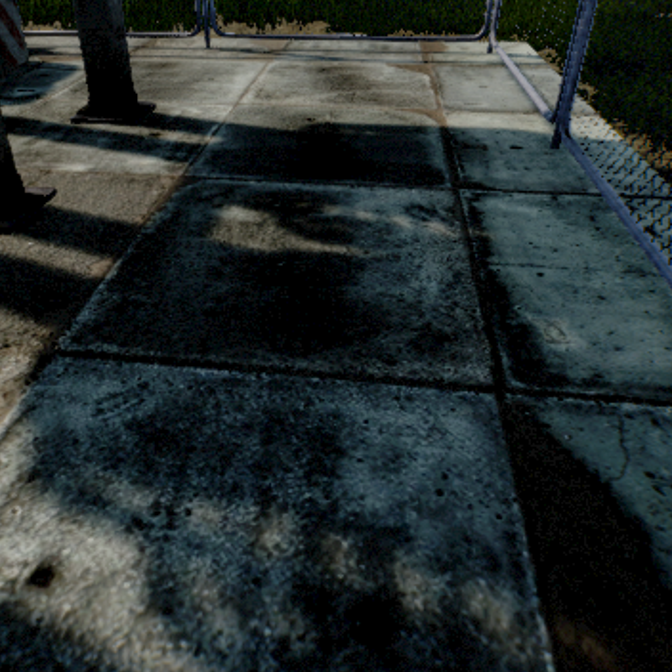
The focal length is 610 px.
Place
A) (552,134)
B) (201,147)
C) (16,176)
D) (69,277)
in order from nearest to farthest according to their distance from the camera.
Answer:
(69,277), (16,176), (201,147), (552,134)

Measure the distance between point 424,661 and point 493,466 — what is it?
28.8 inches

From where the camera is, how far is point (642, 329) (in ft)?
9.47

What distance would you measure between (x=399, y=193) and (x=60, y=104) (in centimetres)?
378

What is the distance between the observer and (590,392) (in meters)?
2.52

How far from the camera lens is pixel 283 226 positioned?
3.63 meters

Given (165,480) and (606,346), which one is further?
(606,346)

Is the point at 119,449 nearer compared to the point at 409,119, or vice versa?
the point at 119,449

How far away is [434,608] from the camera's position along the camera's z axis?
5.75 ft

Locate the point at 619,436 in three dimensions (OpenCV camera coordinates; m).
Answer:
(1.01, 0.35, 2.33)

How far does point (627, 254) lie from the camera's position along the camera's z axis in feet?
11.4

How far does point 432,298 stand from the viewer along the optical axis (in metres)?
3.03

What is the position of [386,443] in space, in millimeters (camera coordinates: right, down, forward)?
(174, 377, 2236)

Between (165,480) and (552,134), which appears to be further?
(552,134)

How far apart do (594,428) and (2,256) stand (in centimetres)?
302

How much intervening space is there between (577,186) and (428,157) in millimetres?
1071

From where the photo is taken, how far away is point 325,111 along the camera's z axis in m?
5.61

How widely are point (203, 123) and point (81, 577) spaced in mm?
4392

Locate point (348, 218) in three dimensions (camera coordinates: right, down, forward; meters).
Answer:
(0.07, -0.73, 3.74)

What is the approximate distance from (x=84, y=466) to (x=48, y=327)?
93cm

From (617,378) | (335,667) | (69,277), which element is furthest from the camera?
(69,277)

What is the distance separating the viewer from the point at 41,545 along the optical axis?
1825 millimetres

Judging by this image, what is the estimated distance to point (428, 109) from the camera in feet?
18.7
